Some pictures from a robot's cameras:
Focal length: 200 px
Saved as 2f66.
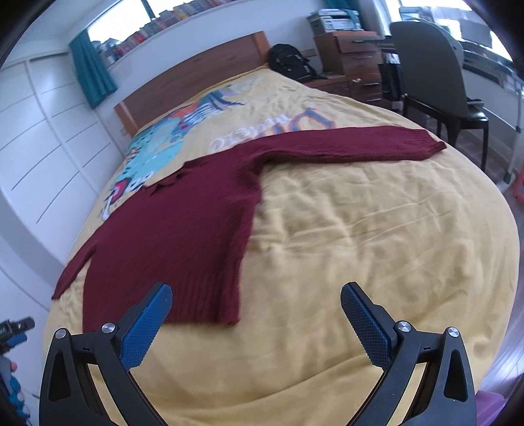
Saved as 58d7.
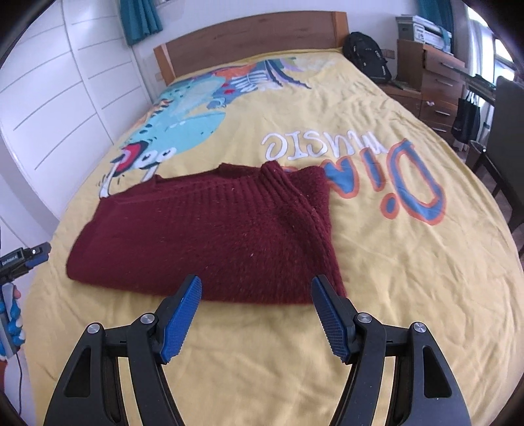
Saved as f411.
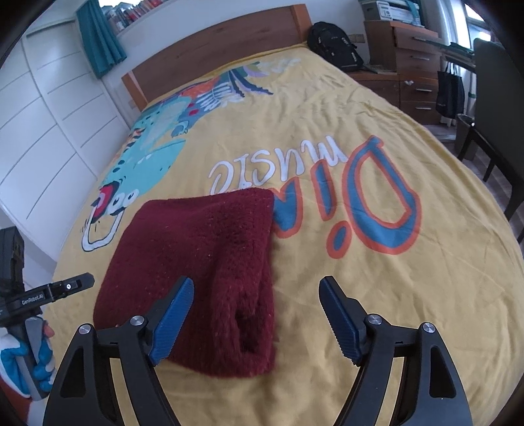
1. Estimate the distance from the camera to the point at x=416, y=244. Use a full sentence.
The range from the camera to the point at x=416, y=244 is 20.1cm.
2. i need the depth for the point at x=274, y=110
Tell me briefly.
The point at x=274, y=110 appears at a camera distance of 56.1cm.
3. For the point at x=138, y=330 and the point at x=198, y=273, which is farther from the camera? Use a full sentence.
Checking the point at x=138, y=330 against the point at x=198, y=273, the farther from the camera turns out to be the point at x=198, y=273.
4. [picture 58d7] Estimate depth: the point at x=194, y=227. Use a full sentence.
The distance between the camera and the point at x=194, y=227 comes out to 28.4cm.
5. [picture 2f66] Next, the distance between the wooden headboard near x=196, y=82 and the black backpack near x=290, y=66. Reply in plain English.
Straight-line distance, the wooden headboard near x=196, y=82 to the black backpack near x=290, y=66: 82.5cm.
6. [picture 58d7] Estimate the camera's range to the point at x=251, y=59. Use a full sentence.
From the look of it, the point at x=251, y=59 is 106.9cm from the camera.
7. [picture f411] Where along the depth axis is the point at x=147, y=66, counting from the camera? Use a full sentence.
The point at x=147, y=66 has a depth from the camera of 107.6cm.
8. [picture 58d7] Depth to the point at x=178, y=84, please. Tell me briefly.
Measured from the camera, the point at x=178, y=84 is 114.3cm away.
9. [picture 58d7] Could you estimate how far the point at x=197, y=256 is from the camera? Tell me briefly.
The point at x=197, y=256 sits 24.5cm from the camera.
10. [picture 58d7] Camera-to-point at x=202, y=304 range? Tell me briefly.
The point at x=202, y=304 is at a depth of 22.5cm.
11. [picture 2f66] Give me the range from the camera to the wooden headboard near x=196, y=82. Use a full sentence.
The distance between the lens and the wooden headboard near x=196, y=82 is 140.8cm.
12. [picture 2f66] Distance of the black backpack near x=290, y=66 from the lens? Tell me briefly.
The black backpack near x=290, y=66 is at a depth of 125.4cm.
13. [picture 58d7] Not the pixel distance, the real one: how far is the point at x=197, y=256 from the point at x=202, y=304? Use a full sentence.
A string stretched from the point at x=197, y=256 to the point at x=202, y=304 would measure 6.2cm.
